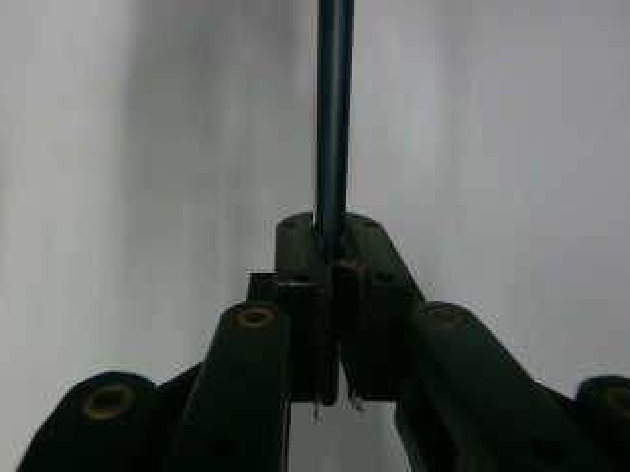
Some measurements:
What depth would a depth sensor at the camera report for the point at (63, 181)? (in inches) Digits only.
7.7

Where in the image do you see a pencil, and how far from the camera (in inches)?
(335, 109), 3.2 inches

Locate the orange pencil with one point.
Orange pencil not visible

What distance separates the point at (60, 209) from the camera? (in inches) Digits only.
7.6

